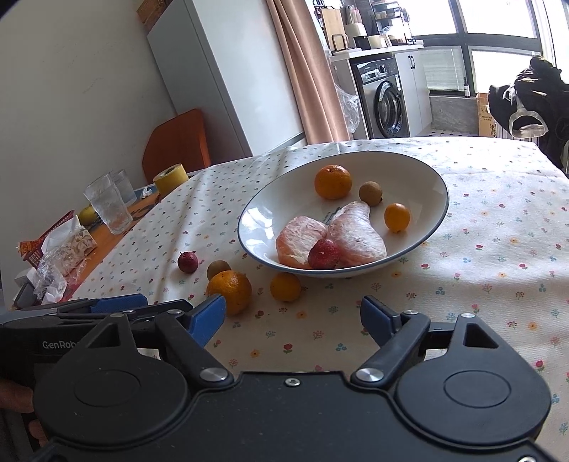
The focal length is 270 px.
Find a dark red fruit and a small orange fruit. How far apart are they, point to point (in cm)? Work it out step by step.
Dark red fruit: at (324, 254), depth ≈ 19.0 cm
Small orange fruit: at (333, 180), depth ≈ 28.6 cm
Offset in the image plane ≈ 7.7 cm
Depth offset = 28.6 - 19.0 = 9.6 cm
Total distance = sqrt(offset in the image plane^2 + depth offset^2) = sqrt(7.7^2 + 9.6^2) = 12.3 cm
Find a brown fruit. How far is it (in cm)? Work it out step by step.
Pixel: (370, 191)
Edges: (361, 186), (381, 200)
Size in the image = sqrt((381 - 361)^2 + (200 - 186)^2) = 24 px
Real size ≈ 2.5 cm
Depth = focal length * real size / size in the image = 270 * 2.5 / 24 = 28.1 cm
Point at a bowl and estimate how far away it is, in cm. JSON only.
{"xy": [408, 182], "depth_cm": 25.6}
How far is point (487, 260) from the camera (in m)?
0.170
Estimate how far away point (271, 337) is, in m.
0.186
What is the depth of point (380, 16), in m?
1.817
